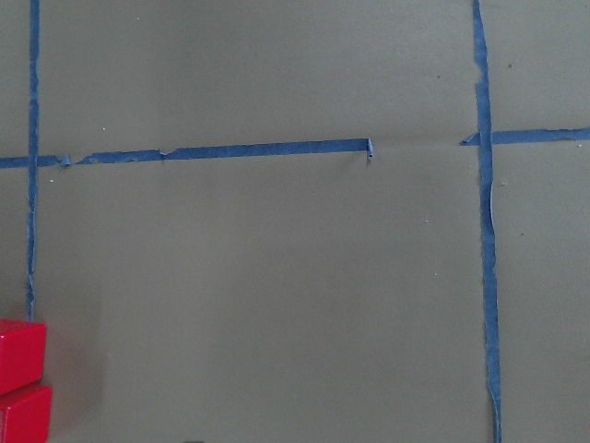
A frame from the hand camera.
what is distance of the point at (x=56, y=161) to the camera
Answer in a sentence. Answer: In this image, the depth of the point at (x=56, y=161) is roughly 38.8 cm.
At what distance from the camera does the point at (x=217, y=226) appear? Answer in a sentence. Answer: Relative to the camera, the point at (x=217, y=226) sits at a depth of 36.4 cm.
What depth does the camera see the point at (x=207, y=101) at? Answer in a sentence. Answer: Measured from the camera, the point at (x=207, y=101) is 37.2 cm away.
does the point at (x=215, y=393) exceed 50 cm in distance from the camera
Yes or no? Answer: No
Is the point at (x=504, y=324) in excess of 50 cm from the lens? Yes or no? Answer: No
